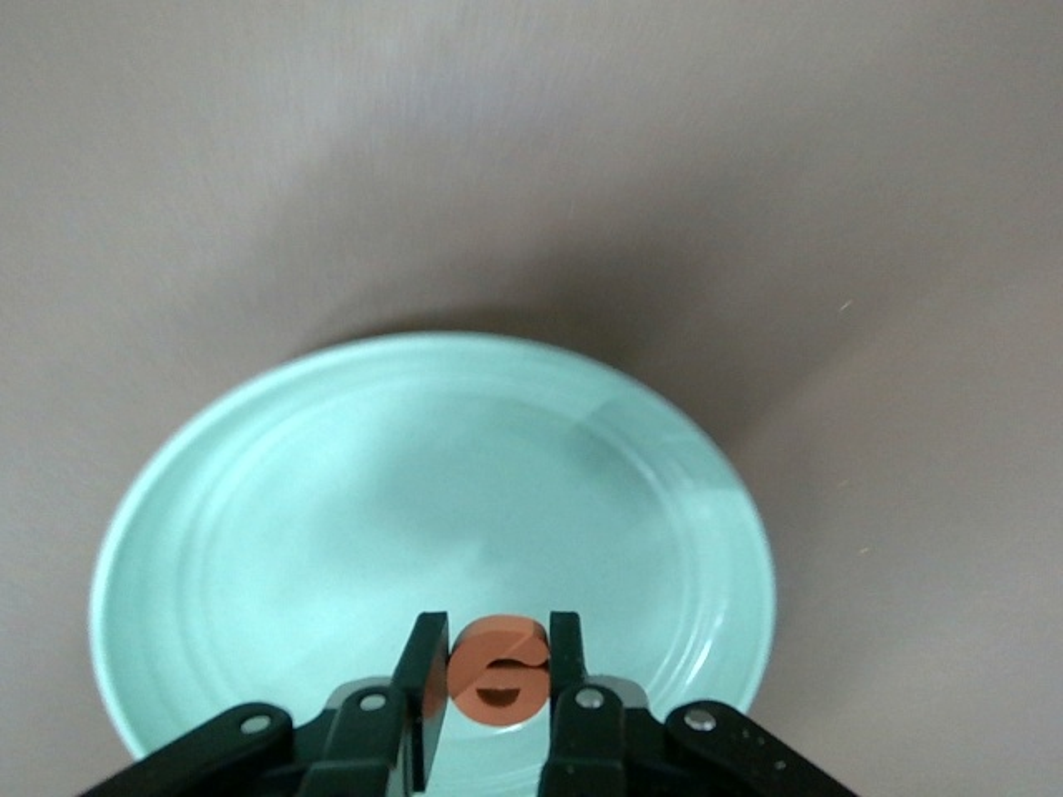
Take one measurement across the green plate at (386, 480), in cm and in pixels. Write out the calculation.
Real span ~ 17.5 cm
Edge pixels: (101, 558), (753, 508)
Span in the image = sqrt((753 - 101)**2 + (558 - 508)**2) = 654 px
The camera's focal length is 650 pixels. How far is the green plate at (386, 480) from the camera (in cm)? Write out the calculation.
Depth = focal length * real span / span in the image = 650 * 17.5 / 654 = 17.4 cm
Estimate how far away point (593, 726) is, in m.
0.11
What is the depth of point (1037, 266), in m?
0.19
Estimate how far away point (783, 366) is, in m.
0.19
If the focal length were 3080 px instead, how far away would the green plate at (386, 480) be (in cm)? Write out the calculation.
Depth = focal length * real span / span in the image = 3080 * 17.5 / 654 = 82.4 cm
